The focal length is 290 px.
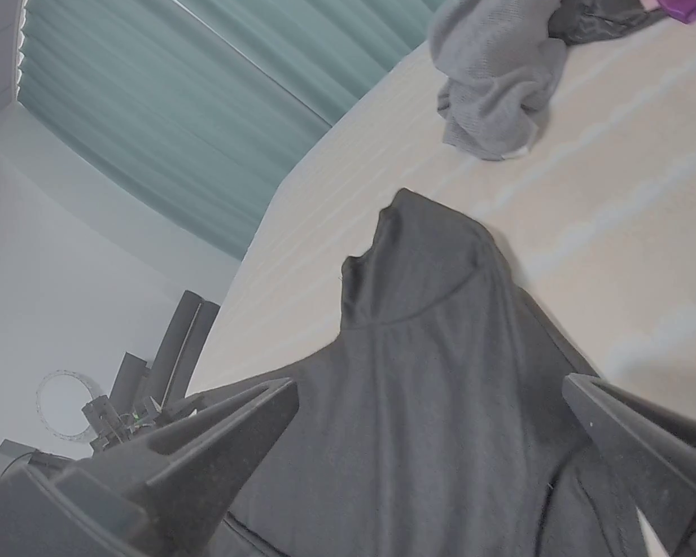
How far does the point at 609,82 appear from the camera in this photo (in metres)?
0.149

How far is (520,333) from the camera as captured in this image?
0.458ft

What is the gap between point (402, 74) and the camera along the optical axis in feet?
2.421

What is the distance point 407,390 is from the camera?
204 mm

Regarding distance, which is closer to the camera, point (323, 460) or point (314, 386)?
point (323, 460)

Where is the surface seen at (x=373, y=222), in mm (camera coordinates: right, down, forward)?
(32, -74, 382)

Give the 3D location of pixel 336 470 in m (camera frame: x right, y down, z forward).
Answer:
(-0.016, 0.158, 0.226)

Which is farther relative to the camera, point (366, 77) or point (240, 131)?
point (240, 131)

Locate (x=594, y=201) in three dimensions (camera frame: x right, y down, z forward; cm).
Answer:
(15.4, -4.6, 13.8)

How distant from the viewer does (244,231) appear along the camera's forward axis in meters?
2.410

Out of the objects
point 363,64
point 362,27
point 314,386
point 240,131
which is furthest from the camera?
point 240,131

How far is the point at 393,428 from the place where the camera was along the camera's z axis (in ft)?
0.647

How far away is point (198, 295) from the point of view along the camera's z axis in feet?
7.818

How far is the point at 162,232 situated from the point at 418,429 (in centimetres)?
270.9

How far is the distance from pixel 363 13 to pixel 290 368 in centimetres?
145.5

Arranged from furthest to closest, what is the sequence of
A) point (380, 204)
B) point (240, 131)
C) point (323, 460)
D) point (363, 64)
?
point (240, 131) > point (363, 64) > point (380, 204) > point (323, 460)

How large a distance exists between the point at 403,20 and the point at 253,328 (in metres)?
1.379

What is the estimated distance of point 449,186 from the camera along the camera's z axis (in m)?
0.279

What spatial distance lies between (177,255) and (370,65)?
81.59 inches

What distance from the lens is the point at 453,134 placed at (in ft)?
0.836

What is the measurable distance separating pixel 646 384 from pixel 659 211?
0.316 ft

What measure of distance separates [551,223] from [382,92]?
834 mm
